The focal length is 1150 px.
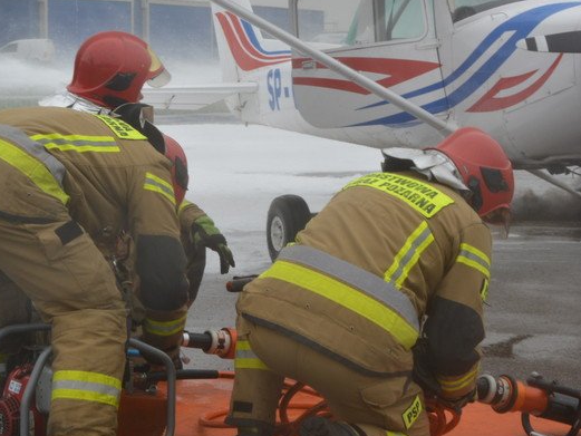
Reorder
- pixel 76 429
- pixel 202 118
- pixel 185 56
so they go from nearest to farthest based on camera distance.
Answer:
pixel 76 429 < pixel 202 118 < pixel 185 56

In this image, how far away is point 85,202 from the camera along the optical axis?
4121 millimetres

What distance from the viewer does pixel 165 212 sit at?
13.4 feet

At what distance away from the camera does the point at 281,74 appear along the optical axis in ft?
41.4

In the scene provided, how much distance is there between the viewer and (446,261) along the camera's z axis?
12.9 ft

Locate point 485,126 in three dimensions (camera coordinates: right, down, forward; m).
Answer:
(1.49, -0.70, 8.92)

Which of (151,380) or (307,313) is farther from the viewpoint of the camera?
(151,380)

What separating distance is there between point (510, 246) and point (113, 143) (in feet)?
21.4

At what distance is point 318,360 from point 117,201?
0.96m

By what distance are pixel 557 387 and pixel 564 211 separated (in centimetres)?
875

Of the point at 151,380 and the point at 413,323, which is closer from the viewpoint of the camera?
the point at 413,323

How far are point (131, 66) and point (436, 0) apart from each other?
540cm

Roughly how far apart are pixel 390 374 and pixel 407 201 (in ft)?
1.93

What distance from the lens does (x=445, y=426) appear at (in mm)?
4365

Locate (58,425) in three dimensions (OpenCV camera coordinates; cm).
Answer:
(-76, 68, 377)

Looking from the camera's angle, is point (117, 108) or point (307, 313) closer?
point (307, 313)

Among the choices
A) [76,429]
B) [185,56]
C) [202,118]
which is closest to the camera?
[76,429]

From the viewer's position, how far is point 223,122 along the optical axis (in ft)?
109

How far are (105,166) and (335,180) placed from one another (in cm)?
1196

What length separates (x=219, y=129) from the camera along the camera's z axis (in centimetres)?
2815

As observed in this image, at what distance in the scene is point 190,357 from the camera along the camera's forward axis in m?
5.94

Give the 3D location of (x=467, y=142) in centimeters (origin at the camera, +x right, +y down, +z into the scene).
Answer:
(65, -28, 428)

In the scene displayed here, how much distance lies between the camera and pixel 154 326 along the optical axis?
4.31 meters
